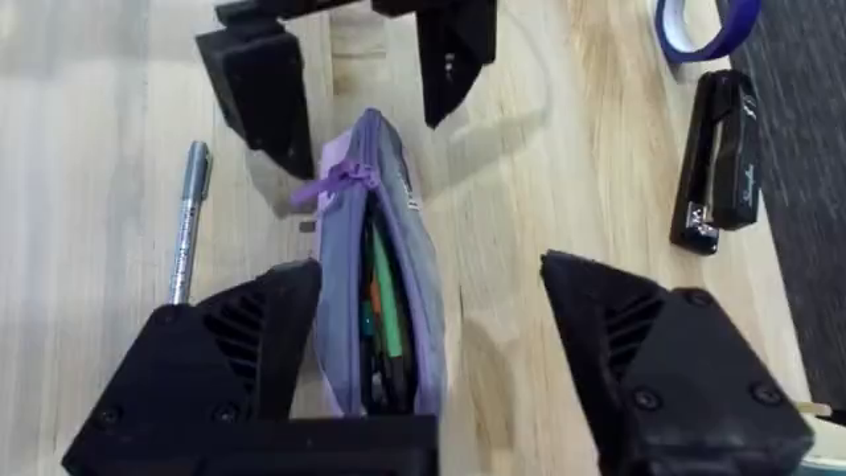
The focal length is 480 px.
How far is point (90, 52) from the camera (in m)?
0.360
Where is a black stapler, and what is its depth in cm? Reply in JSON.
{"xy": [718, 193], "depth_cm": 40.4}
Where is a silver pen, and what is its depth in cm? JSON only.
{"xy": [198, 171], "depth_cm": 35.0}
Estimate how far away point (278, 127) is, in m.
0.288
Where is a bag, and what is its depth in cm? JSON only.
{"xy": [389, 253], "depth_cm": 29.0}
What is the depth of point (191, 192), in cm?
34.5
